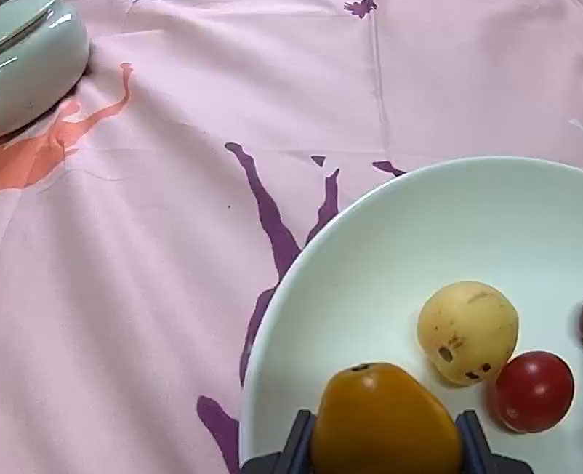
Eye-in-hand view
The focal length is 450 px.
Question: In terms of distance from the camera, does the spot at pixel (x=397, y=3) exceed the spot at pixel (x=350, y=339)?
Answer: Yes

Question: Which object, the spot at pixel (x=159, y=350) or the spot at pixel (x=378, y=129), has more distance to the camera?
Answer: spot at pixel (x=378, y=129)

Question: From this vantage point, how far off is the spot at pixel (x=163, y=187)? In inches, please. Digits only.
Answer: 9.7

Question: What distance is the spot at pixel (x=208, y=463) from the camera at? In inches, please. Digits only.
Answer: 6.0

Question: What's the depth to the spot at pixel (x=527, y=65)? In inches, please. Digits only.
Answer: 12.3

